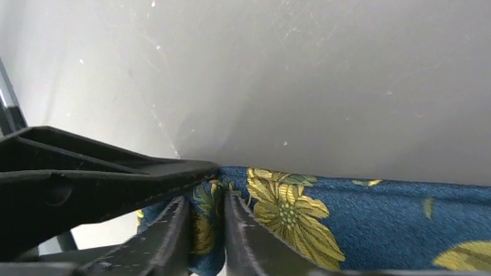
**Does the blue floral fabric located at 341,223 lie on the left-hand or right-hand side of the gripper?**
right

